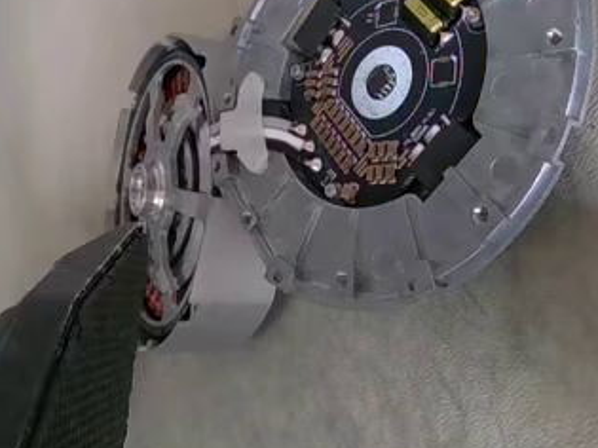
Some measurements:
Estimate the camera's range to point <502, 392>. Approximately 13.6cm.
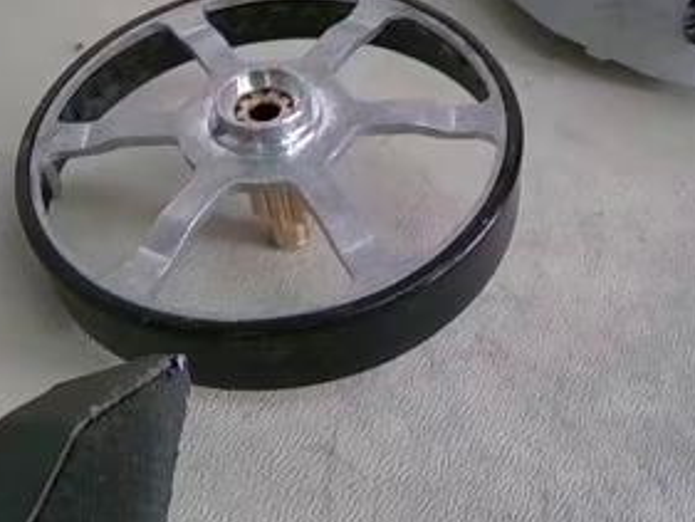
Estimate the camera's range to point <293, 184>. Approximately 15.7cm.
